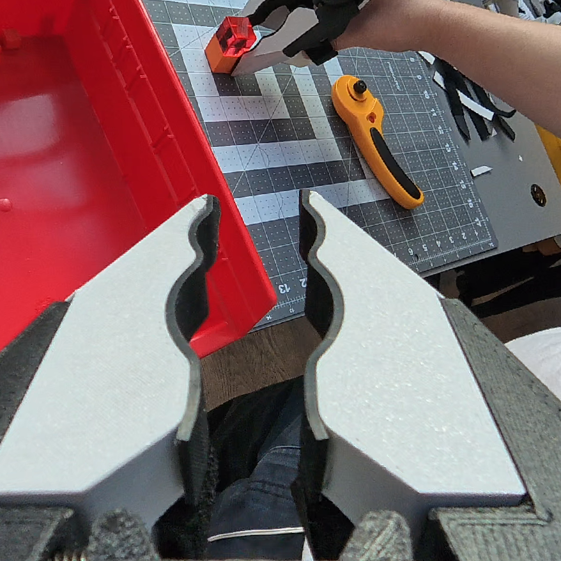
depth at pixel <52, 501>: 2.5 inches
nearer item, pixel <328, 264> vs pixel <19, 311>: Pixel <328, 264>
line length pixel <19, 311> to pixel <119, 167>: 5.2 inches
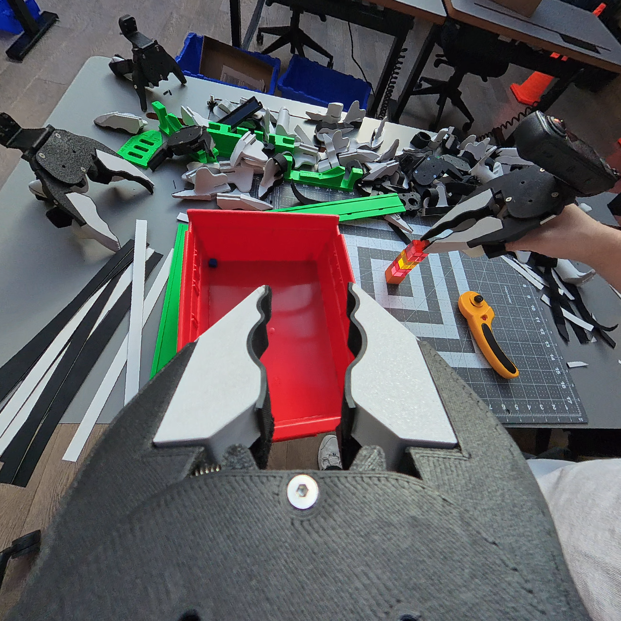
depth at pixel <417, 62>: 70.2 inches
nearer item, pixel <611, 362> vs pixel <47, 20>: Pixel <611, 362>
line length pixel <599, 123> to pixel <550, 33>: 99.1 inches
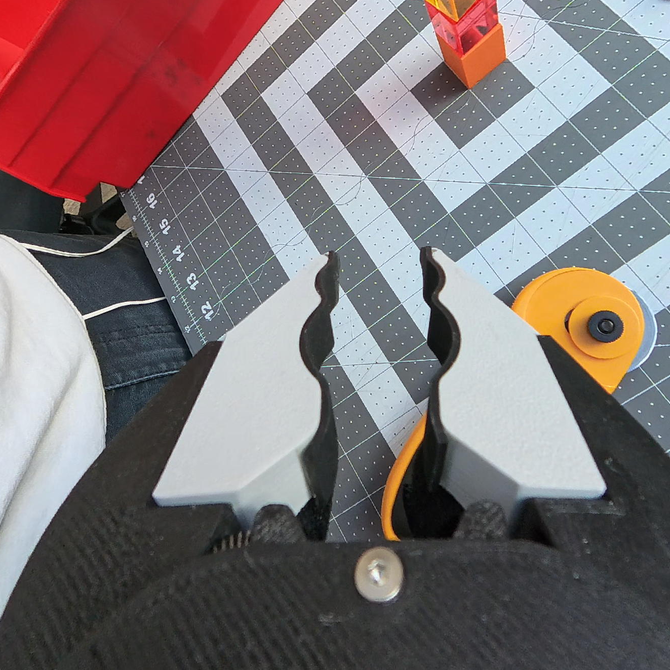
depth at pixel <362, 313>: 9.4 inches
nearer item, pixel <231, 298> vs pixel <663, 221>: Pixel <663, 221>
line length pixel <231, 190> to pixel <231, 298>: 3.0 inches
